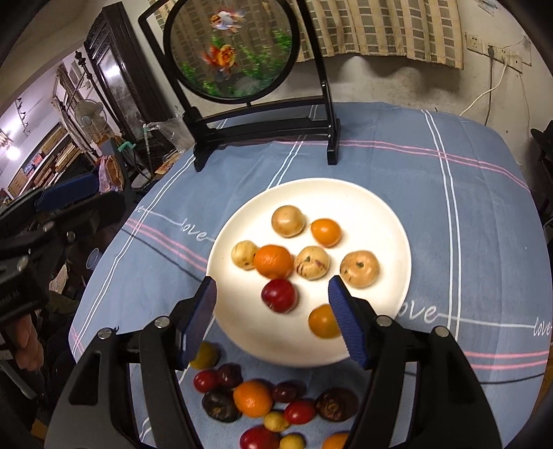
Query: Sweeping your eyes across the image from right to left, which do you reach first, the smooth orange located at (325,229) or the yellow-green fruit located at (206,359)?
[A] the smooth orange
[B] the yellow-green fruit
Result: [A]
Query: In image coordinates where x increases rightward, what sign, positive or negative, does the horizontal displacement from the yellow-green fruit located at (206,359) to the smooth orange located at (325,229) have?
[A] positive
[B] negative
Result: [A]
